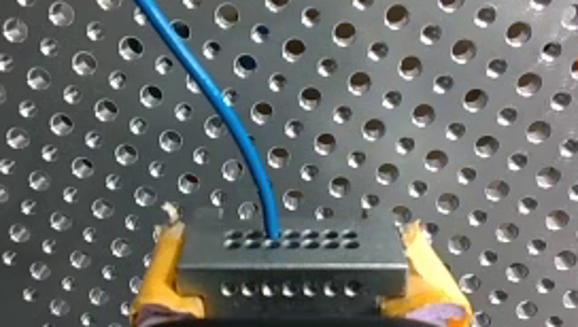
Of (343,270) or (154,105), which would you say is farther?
(154,105)

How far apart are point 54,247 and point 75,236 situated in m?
0.013

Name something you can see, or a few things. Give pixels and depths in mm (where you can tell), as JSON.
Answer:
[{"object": "blue cable", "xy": [179, 47]}, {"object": "bench", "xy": [519, 100], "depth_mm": 247}, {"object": "connector", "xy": [292, 262]}]

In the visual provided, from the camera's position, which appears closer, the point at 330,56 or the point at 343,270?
the point at 343,270

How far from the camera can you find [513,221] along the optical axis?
0.877ft

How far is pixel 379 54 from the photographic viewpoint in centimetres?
24.6

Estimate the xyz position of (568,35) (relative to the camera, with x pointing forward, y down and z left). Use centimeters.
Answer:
(23.7, -4.7, -10.3)

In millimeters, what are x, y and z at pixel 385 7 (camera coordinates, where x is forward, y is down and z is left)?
(236, -58, -36)

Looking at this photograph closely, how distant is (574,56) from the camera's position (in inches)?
9.46

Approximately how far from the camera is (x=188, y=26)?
24.2 centimetres

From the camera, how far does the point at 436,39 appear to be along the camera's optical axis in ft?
0.791

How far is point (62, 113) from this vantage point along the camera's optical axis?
0.847 ft

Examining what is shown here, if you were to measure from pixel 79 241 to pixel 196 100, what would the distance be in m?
0.085

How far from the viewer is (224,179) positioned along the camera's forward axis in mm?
265

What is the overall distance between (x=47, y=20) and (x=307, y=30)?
99 mm

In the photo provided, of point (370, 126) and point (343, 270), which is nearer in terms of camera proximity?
point (343, 270)

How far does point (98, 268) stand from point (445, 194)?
155 millimetres

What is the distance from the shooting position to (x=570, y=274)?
0.275 meters
